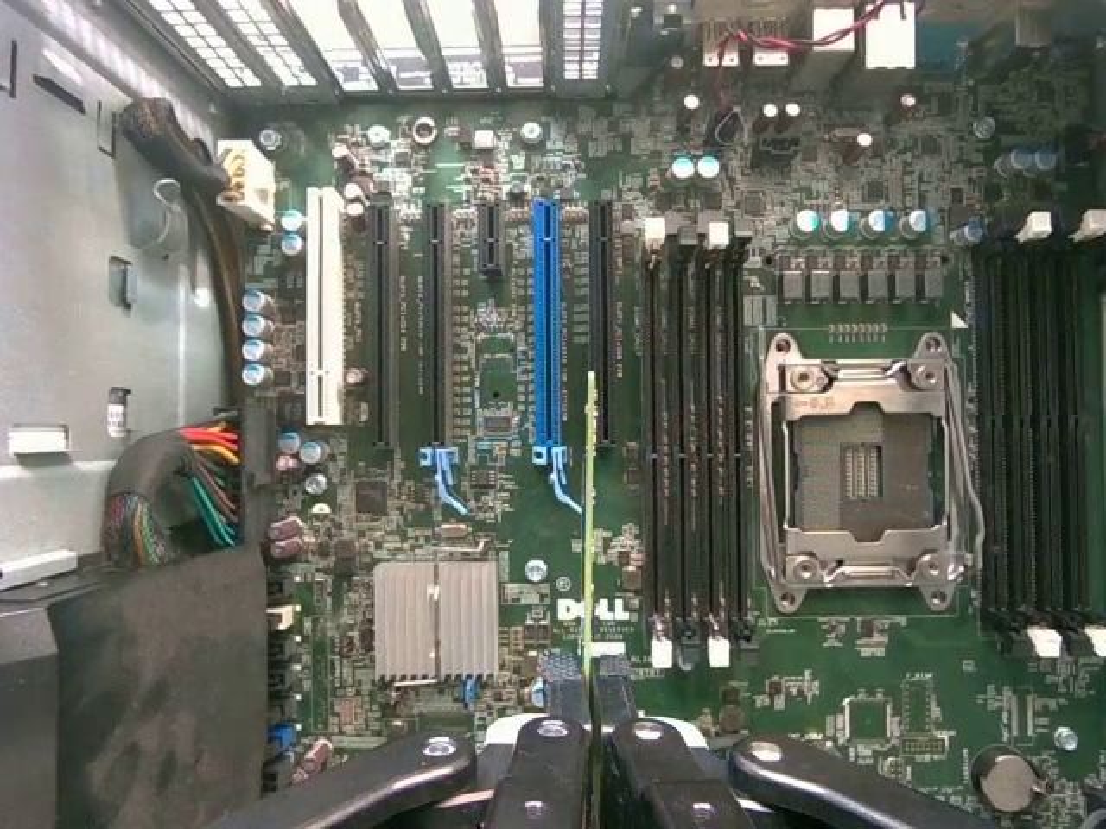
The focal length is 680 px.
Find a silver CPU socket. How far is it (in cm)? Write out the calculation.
Position in the image: (858, 467)
Opposite edges: (867, 359), (870, 588)
Size in pixels = √((870 - 867)² + (588 - 359)²) = 229 px
True size ≈ 8.5 cm
Depth = focal length · true size / size in pixels = 680 · 8.5 / 229 = 25.2 cm
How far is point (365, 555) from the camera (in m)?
0.26
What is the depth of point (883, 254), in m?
0.25
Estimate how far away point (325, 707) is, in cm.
25.5
